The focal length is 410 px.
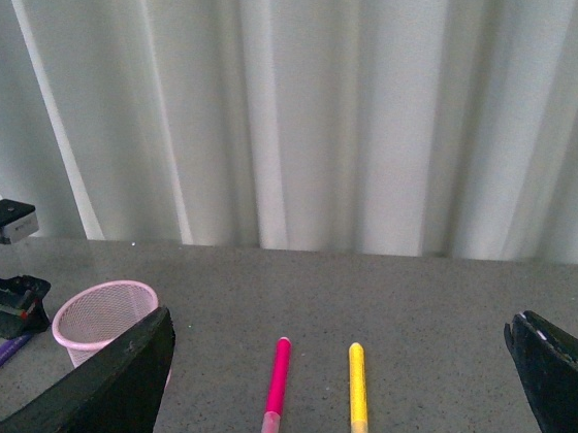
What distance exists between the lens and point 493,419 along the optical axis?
0.373 m

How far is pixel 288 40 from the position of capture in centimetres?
50.9

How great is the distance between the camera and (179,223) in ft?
2.215

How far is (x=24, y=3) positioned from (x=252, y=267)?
0.443m

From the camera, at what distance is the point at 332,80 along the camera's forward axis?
1.798 ft

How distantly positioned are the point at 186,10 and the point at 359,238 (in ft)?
1.331

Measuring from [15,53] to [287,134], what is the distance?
0.397m

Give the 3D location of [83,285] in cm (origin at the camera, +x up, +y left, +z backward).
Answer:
(-9.9, 29.5, -59.3)

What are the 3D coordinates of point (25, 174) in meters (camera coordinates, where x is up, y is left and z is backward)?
(0.068, 0.429, -0.679)

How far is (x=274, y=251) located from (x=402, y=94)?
0.301 meters

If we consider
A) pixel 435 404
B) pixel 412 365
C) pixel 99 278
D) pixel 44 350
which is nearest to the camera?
pixel 435 404

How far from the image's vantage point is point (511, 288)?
552 mm

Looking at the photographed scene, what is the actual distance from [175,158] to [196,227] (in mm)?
123

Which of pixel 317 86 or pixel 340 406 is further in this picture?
pixel 317 86

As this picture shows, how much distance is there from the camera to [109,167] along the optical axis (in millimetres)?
652

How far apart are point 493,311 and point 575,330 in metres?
0.092

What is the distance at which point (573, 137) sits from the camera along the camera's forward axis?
541 millimetres

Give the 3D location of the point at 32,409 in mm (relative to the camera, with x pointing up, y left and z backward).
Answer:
(-31, 41, -66)

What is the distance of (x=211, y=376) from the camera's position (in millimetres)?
435

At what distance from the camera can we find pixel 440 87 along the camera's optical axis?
0.517 metres

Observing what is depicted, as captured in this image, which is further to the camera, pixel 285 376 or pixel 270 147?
pixel 270 147

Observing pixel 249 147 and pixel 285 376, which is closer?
pixel 285 376

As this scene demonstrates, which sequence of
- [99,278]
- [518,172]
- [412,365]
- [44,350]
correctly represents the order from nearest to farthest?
[412,365]
[44,350]
[518,172]
[99,278]
